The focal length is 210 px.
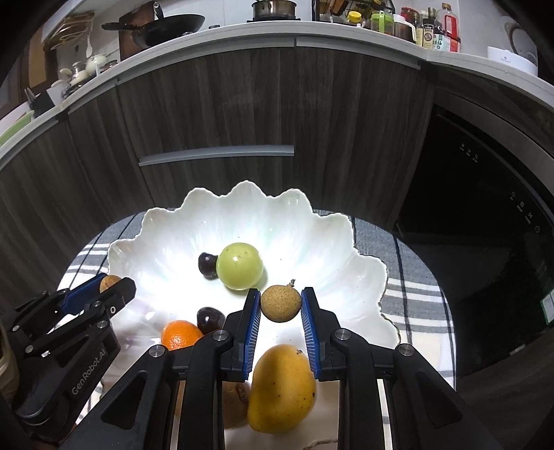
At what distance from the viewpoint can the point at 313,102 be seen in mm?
499

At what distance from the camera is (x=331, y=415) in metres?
0.137

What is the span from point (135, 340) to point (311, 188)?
0.665 m

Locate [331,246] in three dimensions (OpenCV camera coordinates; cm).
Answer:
(5.1, 0.8, 20.8)

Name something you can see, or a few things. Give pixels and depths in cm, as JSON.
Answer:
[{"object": "green fruit", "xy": [239, 265], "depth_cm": 19.7}, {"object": "dark cherry", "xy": [207, 264], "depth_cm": 22.0}, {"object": "mango", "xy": [282, 388], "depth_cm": 12.1}]

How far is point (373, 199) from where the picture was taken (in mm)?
725

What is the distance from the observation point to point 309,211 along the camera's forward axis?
0.226 metres

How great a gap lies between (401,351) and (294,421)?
0.100 meters

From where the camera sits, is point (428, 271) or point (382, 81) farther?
point (382, 81)

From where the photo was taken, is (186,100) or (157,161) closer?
(186,100)

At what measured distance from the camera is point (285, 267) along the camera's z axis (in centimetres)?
23.6

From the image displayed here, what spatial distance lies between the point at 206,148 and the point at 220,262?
0.556m

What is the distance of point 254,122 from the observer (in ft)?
1.826

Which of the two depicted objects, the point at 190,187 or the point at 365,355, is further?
the point at 190,187

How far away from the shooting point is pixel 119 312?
6.66 inches

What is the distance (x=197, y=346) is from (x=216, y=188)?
73.0cm

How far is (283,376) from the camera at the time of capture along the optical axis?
0.129 metres

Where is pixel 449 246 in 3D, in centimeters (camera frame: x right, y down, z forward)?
(49.0, 2.2, 47.5)
